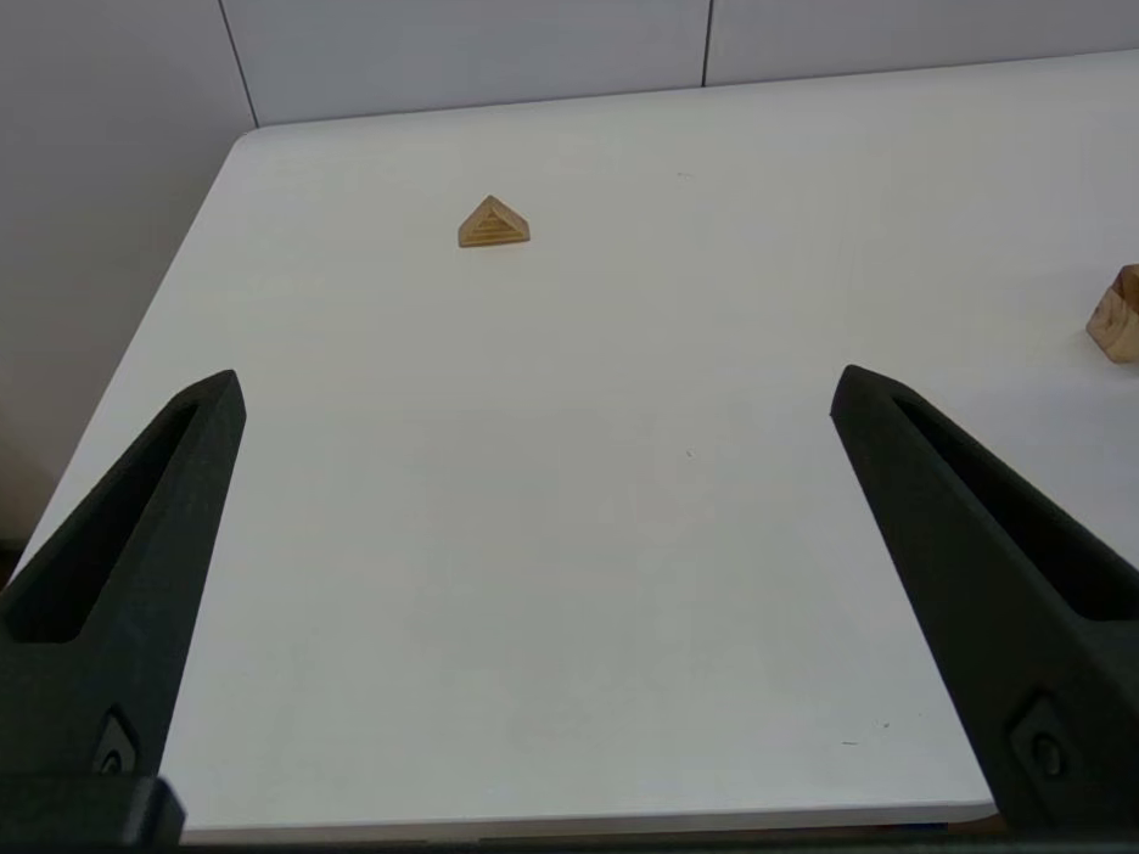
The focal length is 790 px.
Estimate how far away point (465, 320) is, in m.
0.475
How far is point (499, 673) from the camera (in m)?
0.310
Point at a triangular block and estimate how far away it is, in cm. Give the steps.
Pixel: (494, 225)
Opposite edges: (463, 223), (521, 217)
Size in the image = sqrt((521 - 463)**2 + (223 - 217)**2) = 58 px
Real size ~ 3.9 cm
Depth = focal length * real size / size in the image = 790 * 3.9 / 58 = 53.1 cm
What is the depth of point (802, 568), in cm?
33.1
